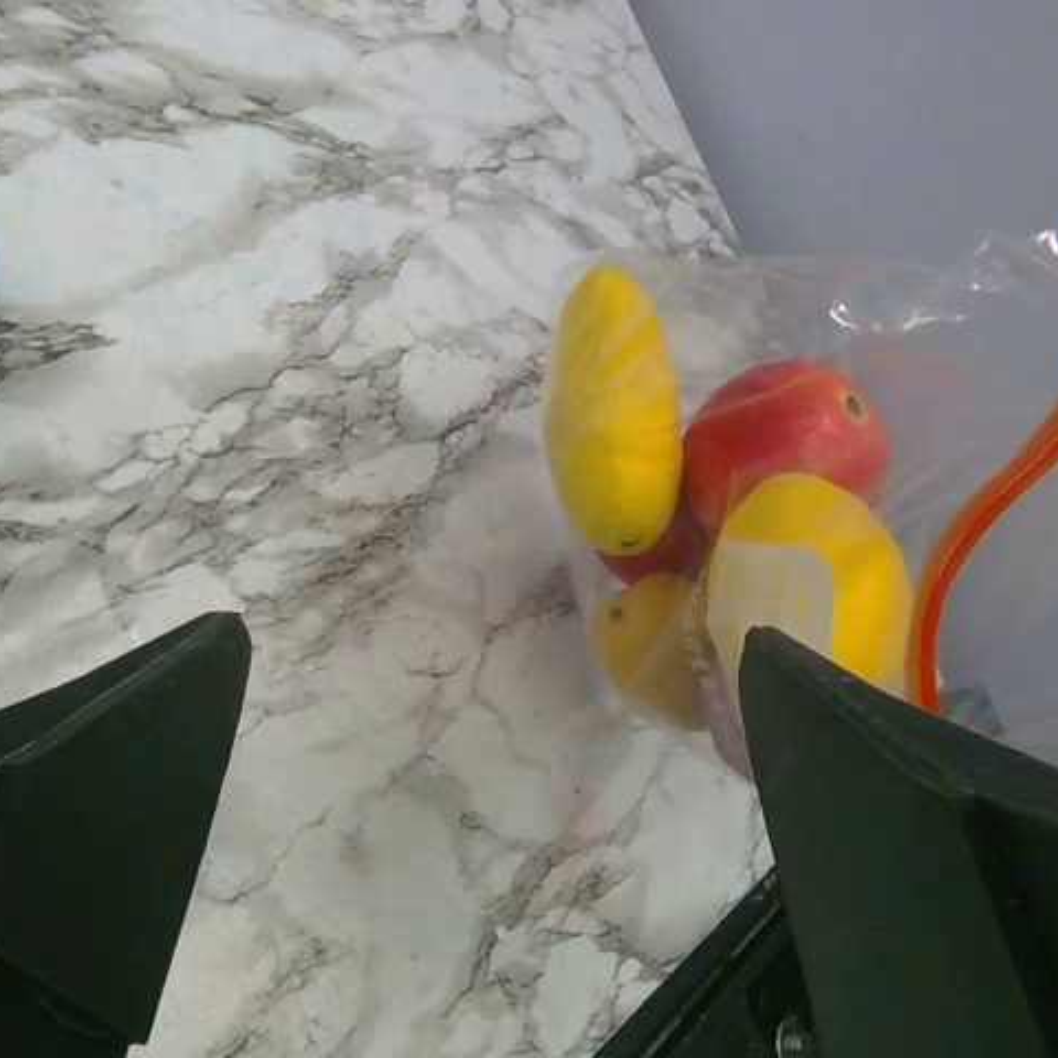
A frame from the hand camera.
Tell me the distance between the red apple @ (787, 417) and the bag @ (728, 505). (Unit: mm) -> 40
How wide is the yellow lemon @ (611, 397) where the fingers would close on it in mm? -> 55
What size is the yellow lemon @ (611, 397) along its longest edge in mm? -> 122
